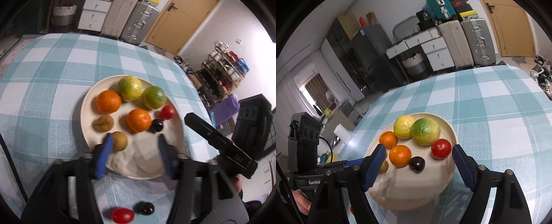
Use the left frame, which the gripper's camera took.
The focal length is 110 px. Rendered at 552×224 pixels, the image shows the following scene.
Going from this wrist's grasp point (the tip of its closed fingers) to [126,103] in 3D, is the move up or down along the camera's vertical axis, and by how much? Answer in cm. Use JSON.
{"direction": "up", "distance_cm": 4.4}

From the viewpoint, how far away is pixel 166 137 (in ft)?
0.77

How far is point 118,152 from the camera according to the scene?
17.0 cm

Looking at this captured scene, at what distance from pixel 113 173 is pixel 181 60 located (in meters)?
2.65

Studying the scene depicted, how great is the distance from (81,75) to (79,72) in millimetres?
14

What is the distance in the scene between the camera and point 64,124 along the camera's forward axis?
15.5cm

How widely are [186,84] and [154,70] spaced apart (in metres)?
0.20

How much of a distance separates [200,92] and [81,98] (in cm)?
198.9

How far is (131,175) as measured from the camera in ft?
0.45

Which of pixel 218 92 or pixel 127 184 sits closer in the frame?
pixel 127 184

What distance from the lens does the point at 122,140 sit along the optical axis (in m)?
0.15

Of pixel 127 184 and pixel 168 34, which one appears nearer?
pixel 127 184

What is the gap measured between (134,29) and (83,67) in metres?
1.45

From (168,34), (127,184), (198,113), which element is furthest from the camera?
(168,34)

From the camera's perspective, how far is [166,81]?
0.39 m

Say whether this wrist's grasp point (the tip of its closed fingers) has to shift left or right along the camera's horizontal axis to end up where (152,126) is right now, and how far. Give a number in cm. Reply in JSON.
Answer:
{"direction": "right", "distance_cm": 3.6}

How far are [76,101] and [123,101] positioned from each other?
0.335 ft

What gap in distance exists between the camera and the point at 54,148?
0.13 m

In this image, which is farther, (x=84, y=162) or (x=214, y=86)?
(x=214, y=86)

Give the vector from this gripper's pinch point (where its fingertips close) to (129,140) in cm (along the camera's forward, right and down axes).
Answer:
(6.2, -1.1, 2.6)

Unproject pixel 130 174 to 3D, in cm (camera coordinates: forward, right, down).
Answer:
(14.2, -0.7, 10.3)

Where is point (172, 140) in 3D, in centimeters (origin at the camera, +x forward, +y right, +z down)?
(23.0, 8.7, 7.5)

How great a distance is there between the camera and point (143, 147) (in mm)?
196

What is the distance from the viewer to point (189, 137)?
0.910ft

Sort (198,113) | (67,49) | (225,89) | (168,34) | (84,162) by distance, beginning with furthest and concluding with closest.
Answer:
(168,34) → (225,89) → (198,113) → (67,49) → (84,162)

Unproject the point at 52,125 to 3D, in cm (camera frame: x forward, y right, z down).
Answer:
(14.2, -14.6, 3.1)

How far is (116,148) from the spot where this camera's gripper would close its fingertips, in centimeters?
4.2
